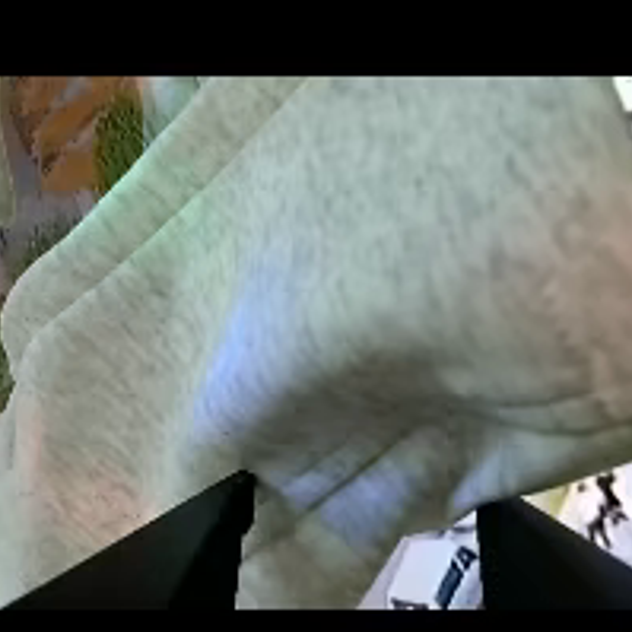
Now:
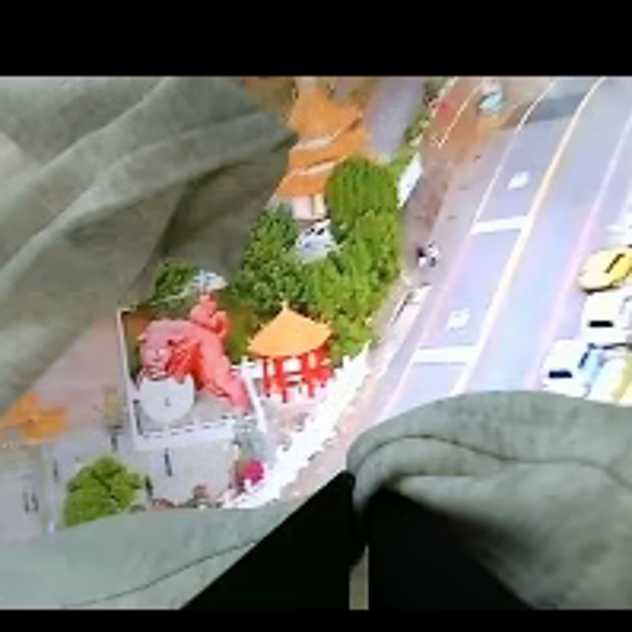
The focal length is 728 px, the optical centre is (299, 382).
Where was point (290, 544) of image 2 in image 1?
on the gripper
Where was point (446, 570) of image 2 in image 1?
on the gripper
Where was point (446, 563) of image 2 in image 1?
on the gripper
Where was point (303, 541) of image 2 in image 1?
on the gripper
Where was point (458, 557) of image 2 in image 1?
on the gripper
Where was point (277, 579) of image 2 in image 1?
on the gripper
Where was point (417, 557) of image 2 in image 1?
on the gripper
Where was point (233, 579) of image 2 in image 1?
on the gripper
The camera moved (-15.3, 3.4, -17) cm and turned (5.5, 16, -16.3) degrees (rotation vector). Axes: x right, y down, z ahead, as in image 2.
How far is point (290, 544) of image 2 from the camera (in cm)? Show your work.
Same point in image 1: it moves with the camera, so can't triangulate
Estimated depth ≈ 12.4 cm
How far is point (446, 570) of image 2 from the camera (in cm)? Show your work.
Same point in image 1: it moves with the camera, so can't triangulate
Estimated depth ≈ 11.5 cm
